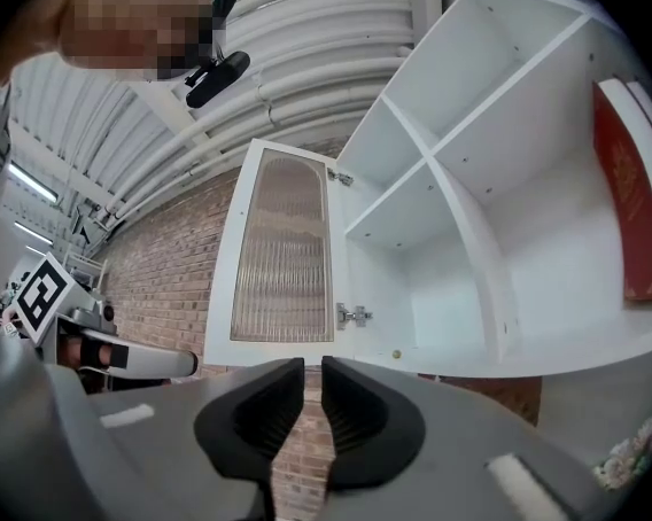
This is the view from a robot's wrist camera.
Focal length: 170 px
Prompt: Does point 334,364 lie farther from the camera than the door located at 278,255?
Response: No.

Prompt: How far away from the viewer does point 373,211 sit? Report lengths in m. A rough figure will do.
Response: 0.38

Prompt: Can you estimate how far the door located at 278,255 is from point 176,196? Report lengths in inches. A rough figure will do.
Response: 72

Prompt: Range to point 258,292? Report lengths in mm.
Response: 322

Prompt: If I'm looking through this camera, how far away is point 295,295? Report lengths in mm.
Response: 352

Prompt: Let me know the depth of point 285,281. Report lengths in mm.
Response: 354

